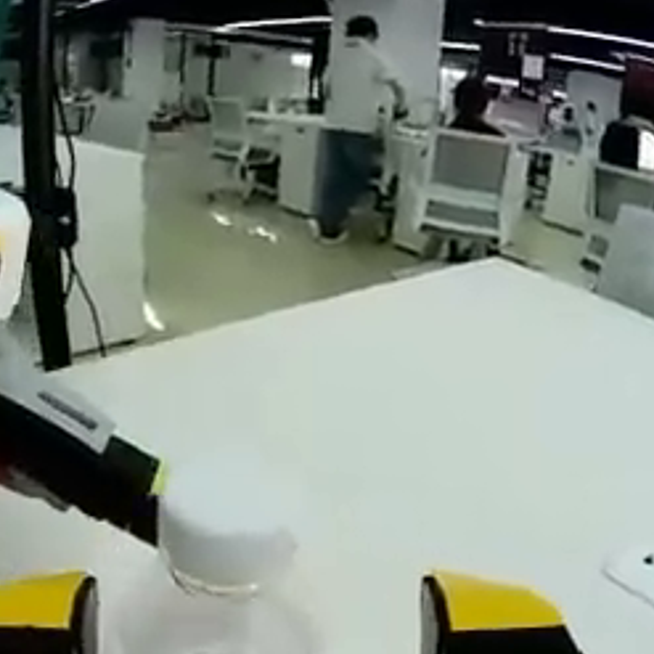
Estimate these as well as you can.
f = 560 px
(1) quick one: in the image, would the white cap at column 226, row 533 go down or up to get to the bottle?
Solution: Down
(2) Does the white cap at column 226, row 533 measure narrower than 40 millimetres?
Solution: Yes
